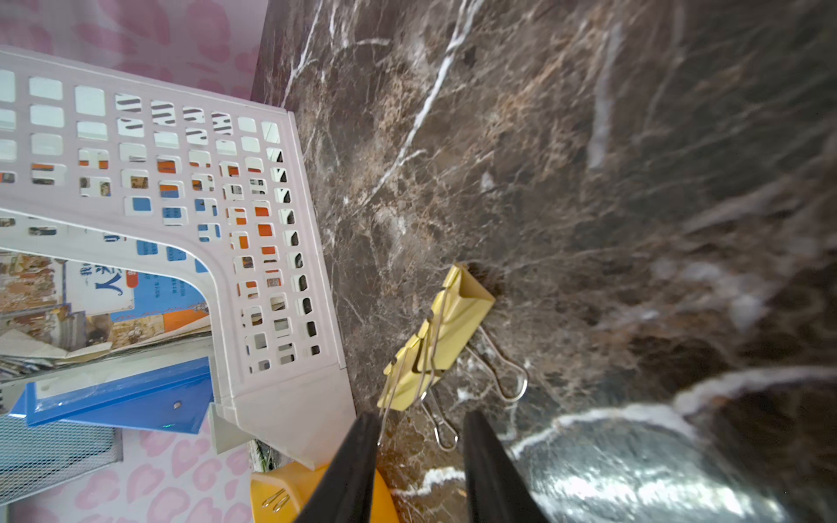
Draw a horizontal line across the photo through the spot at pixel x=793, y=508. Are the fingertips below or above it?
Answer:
above
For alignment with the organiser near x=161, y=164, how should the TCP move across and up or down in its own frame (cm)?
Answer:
20.5 centimeters to the left and 4.9 centimeters up
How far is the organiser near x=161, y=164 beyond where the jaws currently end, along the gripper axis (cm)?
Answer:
~17.7 centimeters
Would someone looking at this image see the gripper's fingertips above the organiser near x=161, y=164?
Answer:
no
